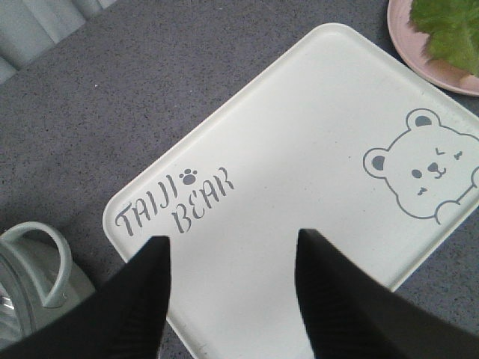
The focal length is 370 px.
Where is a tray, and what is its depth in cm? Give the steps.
Location: (338, 143)
Edge pixels: (224, 104), (359, 266)
Span in pixels = √((359 - 224)² + (266 - 104)²) = 211 px
Real span ≈ 23.0 cm
Distance from the camera = focal length · real span / span in pixels = 370 · 23.0 / 211 = 40.3 cm
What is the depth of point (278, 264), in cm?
37.5
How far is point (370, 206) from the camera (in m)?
0.38
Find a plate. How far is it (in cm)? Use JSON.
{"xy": [409, 41], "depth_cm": 43.8}
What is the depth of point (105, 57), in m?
0.51
